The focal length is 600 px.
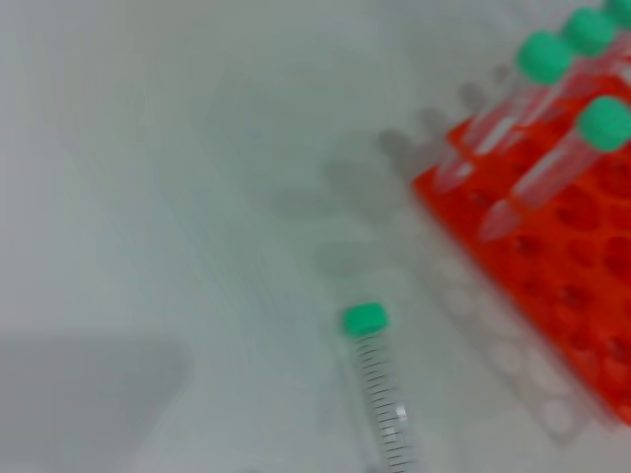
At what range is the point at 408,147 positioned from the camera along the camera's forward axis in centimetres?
35.8

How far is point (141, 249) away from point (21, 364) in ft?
0.233

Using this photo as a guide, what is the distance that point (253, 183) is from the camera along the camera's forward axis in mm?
320

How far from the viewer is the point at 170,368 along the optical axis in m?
0.268

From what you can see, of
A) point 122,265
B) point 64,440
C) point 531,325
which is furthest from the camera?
point 531,325

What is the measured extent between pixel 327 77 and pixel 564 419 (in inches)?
9.09

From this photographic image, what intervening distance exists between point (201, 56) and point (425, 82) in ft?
0.462

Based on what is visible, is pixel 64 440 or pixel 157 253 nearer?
pixel 64 440

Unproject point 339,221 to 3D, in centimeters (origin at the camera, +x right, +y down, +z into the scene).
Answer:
(1.7, -1.0, 32.3)

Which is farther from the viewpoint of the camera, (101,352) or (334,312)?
(334,312)

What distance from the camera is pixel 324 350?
290mm

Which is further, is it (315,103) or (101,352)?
(315,103)

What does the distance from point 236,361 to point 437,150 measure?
0.585ft

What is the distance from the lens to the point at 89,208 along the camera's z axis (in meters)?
0.290

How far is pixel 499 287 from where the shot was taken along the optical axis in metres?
0.333

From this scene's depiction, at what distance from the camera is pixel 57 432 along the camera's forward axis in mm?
246

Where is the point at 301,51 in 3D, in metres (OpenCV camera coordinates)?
(-0.005, -0.115, 0.368)

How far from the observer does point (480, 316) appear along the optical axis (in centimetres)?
32.1

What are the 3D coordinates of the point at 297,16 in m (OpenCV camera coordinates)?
(-0.007, -0.140, 0.379)

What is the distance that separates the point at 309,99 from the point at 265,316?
138mm

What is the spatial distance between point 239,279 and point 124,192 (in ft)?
0.233

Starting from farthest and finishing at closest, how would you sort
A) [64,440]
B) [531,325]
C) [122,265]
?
[531,325]
[122,265]
[64,440]

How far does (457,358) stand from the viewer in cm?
30.7
